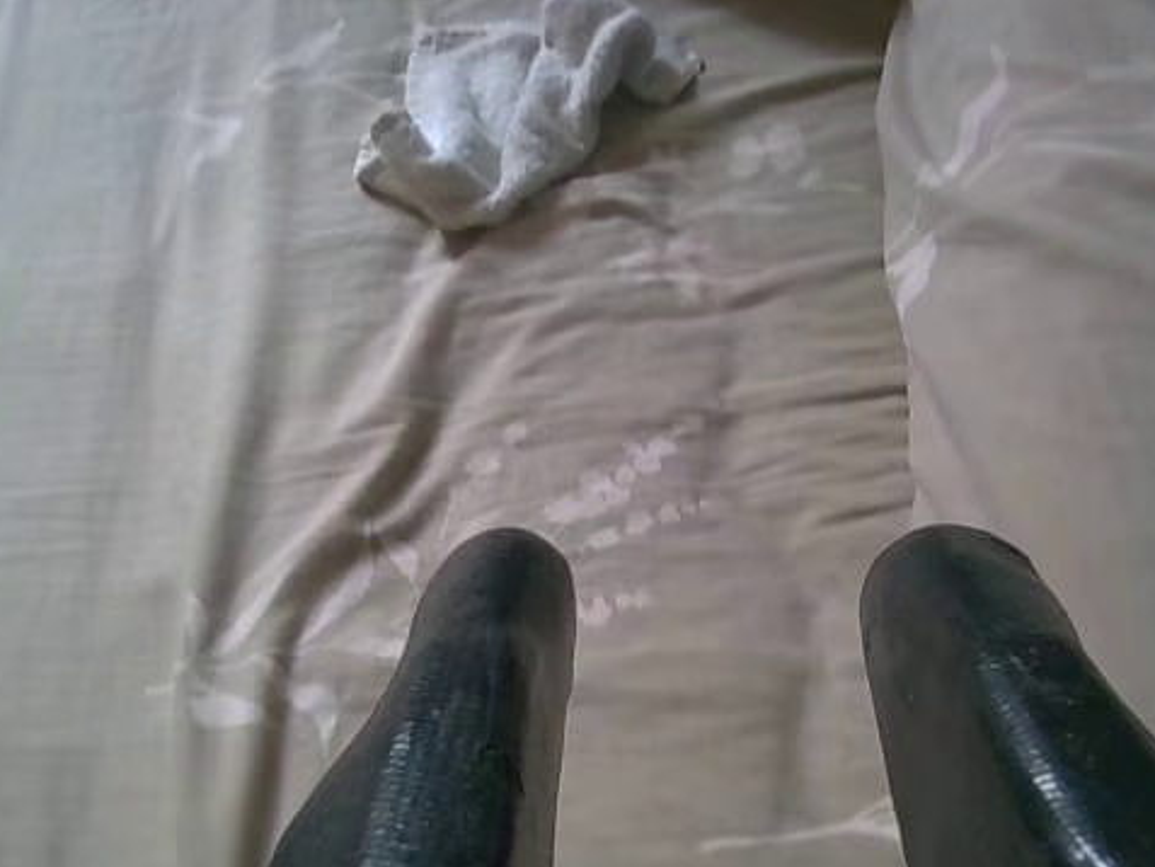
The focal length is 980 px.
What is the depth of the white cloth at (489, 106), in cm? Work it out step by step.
Real span: about 17.9 cm
Opposite edges: (373, 189), (634, 4)
Span in pixels = sqrt((634 - 373)^2 + (189 - 4)^2) = 320 px
Depth = focal length * real span / span in pixels = 980 * 17.9 / 320 = 54.8 cm
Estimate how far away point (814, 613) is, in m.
0.397
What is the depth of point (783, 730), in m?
0.372
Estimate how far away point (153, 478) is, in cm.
46.9
